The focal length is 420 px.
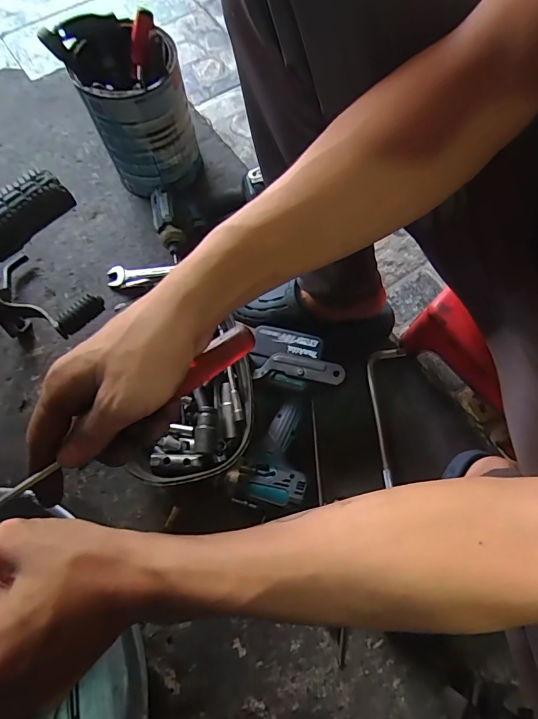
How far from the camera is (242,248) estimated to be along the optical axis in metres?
0.26

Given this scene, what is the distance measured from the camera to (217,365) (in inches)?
12.54

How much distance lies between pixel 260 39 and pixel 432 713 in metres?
0.70

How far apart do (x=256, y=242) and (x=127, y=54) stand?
0.57 meters

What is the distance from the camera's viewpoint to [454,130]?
0.25 metres

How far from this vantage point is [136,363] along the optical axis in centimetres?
24.4

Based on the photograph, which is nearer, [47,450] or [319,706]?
[47,450]

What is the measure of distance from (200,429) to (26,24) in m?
0.98

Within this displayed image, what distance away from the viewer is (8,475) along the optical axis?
61.0 centimetres

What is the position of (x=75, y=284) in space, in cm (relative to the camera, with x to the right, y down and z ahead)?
(-31.6, -12.2, 71.6)

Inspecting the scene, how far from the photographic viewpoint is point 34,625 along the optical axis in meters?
0.20

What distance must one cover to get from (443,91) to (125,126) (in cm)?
53.5

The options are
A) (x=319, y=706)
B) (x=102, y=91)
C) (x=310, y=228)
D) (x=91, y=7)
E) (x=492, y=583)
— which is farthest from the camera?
(x=91, y=7)

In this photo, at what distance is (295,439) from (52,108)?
0.80m

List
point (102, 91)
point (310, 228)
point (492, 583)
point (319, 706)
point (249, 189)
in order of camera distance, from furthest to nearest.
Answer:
point (249, 189), point (102, 91), point (319, 706), point (310, 228), point (492, 583)

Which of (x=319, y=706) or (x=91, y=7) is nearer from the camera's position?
(x=319, y=706)

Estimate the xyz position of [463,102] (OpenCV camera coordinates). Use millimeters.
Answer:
(114, -149, 244)

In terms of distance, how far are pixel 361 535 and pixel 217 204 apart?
61.5 centimetres

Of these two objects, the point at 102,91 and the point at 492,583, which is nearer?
the point at 492,583

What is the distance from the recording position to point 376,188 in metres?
0.26

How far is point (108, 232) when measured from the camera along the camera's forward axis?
2.473 ft

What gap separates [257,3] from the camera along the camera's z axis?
0.28 metres

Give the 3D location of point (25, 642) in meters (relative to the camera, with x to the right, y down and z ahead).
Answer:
(-0.110, 0.129, 0.194)
